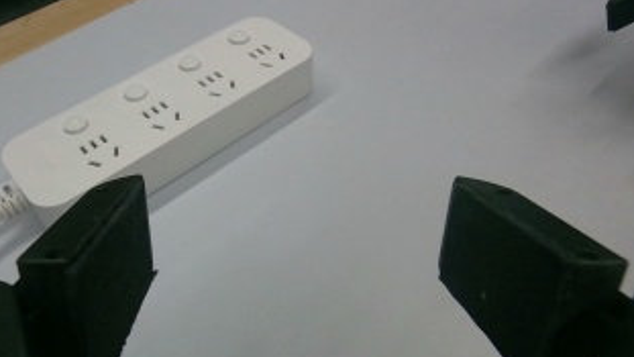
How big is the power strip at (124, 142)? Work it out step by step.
Physical size ≈ 19.7 cm
Edges: (25, 194), (310, 48)
Apparent size = √((310 − 25)² + (194 − 48)²) = 320 px
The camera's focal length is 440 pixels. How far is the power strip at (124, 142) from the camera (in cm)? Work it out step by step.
Distance = focal length × physical size ÷ apparent size = 440 × 19.7 ÷ 320 = 27.1 cm
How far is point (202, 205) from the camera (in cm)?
26.4
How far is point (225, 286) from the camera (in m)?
0.23
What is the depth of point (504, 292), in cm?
8.8
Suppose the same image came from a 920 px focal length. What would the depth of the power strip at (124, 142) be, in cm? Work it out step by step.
Distance = focal length × physical size ÷ apparent size = 920 × 19.7 ÷ 320 = 56.6 cm
